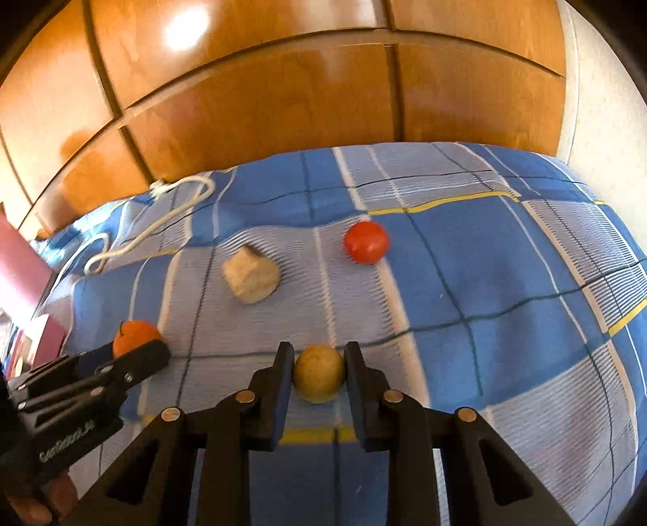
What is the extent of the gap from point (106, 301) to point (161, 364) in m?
0.13

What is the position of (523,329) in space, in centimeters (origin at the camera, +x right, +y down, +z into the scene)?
(11.8, 2.8, 10.5)

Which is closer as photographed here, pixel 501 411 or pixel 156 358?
pixel 501 411

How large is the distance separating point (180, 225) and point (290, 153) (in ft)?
0.52

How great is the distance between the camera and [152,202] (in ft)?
1.03

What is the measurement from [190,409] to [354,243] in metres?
0.14

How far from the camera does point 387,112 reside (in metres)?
0.27

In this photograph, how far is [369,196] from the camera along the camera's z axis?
20.6 centimetres

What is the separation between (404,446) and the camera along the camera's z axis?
2.10 inches

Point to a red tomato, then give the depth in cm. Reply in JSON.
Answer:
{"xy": [366, 243], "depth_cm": 15.0}

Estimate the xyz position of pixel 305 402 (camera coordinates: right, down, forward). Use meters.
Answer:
(-0.006, 0.060, 0.114)

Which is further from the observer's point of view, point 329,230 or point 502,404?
point 329,230

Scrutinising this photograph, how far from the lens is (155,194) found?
30.7 cm

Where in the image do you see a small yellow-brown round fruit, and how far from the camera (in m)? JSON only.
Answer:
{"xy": [318, 378], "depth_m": 0.100}

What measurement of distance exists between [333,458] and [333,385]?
0.04 m

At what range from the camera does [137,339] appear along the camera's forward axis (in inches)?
4.91

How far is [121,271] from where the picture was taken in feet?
0.64

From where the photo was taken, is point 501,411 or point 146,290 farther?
point 146,290

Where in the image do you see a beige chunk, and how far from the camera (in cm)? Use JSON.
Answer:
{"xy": [251, 279], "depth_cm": 14.5}

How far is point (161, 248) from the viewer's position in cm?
22.1
